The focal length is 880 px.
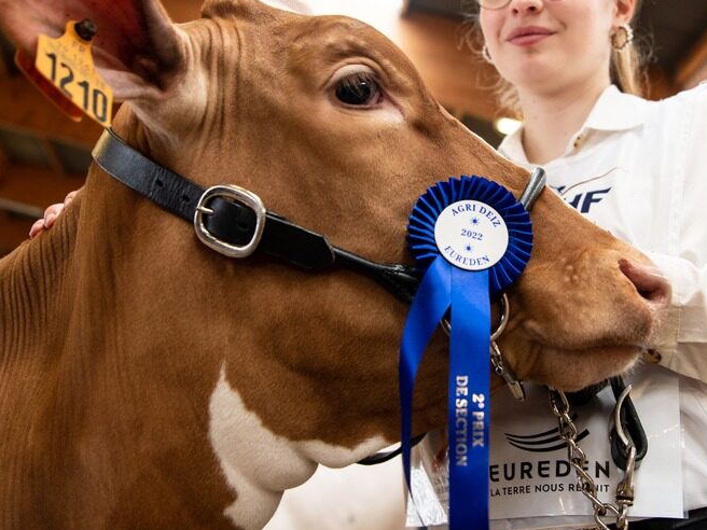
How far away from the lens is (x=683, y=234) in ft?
4.62

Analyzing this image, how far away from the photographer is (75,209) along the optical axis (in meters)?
1.54

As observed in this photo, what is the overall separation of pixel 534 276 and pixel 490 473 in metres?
0.36

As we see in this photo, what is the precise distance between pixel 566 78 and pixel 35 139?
14.4 meters

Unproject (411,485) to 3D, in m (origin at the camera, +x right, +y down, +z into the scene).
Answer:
(0.10, 0.36, 1.45)

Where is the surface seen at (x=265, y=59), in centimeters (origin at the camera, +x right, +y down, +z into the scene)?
(-14, -32, 137)

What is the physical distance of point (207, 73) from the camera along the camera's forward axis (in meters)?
1.35

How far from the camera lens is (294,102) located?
1325 mm

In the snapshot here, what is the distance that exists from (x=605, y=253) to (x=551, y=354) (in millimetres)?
160

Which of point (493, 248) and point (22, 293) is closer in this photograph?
point (493, 248)

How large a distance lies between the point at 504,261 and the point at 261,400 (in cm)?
40

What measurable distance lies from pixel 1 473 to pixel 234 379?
1.19ft

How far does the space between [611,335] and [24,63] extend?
926 mm

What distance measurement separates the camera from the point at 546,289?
1212 millimetres

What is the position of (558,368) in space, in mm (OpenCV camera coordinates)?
(284, 143, 1203)

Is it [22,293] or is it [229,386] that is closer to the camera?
[229,386]

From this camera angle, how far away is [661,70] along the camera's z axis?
8.80 meters

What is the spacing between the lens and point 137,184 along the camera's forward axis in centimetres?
134

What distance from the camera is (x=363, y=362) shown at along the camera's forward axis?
127 cm

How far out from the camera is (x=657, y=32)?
331 inches

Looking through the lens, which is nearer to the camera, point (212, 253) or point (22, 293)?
point (212, 253)
